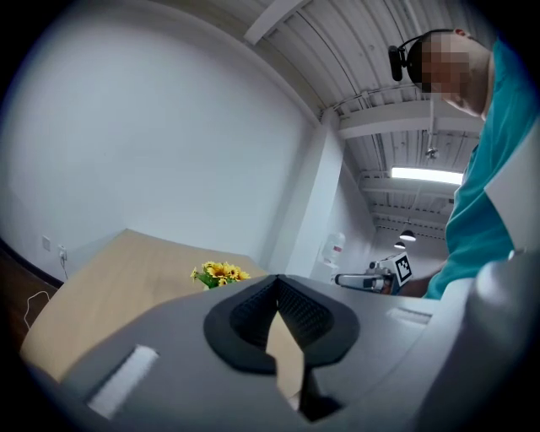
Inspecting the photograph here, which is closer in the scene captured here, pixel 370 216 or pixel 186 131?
pixel 186 131

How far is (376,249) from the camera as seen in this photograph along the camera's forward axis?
3.998 meters

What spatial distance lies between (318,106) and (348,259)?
3.411 m

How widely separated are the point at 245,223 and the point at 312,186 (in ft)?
2.557

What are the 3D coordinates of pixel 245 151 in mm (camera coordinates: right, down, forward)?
(-234, -555, 1039)

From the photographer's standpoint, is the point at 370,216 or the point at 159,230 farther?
the point at 370,216

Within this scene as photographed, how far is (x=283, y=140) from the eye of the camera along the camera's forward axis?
126.1cm

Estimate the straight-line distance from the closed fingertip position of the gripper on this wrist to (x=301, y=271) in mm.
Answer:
1410

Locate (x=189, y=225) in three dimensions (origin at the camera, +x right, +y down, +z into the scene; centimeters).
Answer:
(-61.2, 8.2, 85.3)

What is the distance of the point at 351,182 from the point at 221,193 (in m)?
2.634

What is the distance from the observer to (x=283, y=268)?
121.0cm

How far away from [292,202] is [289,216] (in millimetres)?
158

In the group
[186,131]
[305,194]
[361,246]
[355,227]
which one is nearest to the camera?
[186,131]

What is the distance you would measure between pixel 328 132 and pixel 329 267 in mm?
1724

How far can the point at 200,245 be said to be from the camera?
0.912 metres

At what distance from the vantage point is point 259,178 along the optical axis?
1164 mm

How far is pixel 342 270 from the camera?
2.797m

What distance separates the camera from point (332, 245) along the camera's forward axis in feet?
5.297

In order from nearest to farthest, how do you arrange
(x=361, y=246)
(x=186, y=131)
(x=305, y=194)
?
(x=186, y=131), (x=305, y=194), (x=361, y=246)

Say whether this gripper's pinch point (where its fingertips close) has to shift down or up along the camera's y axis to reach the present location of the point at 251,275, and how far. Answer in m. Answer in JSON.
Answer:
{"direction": "down", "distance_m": 0.336}

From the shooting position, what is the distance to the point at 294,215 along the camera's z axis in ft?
4.363

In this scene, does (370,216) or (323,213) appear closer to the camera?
(323,213)

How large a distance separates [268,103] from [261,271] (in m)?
1.595

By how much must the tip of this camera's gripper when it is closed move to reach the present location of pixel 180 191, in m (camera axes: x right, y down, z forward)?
(-0.650, -0.221, 0.675)

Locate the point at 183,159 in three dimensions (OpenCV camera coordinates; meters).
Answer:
(-0.626, -0.395, 0.759)

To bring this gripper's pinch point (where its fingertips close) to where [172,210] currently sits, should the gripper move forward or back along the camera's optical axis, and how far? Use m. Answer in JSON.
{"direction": "forward", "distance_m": 0.657}

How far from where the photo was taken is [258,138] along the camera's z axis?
1.094 m
